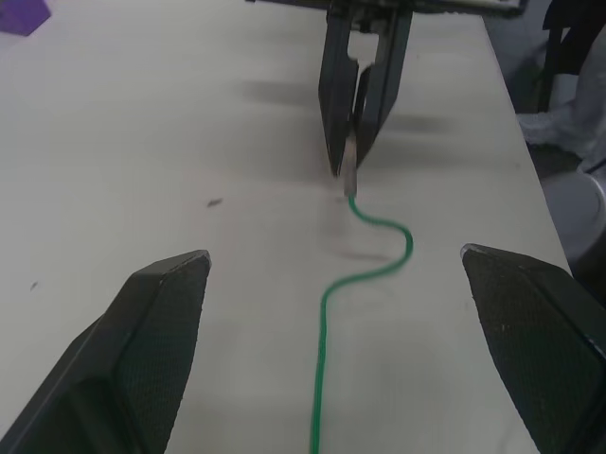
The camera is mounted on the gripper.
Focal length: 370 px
The photo places pixel (237, 203) at a depth of 0.18 m.
Measured from the camera, the closer of pixel (168, 417) and pixel (323, 339) is pixel (168, 417).
In this image, the depth of pixel (529, 336) is roughly 0.07 m.
A straight line from pixel (168, 417) to pixel (536, 308) would be 0.07 m long.
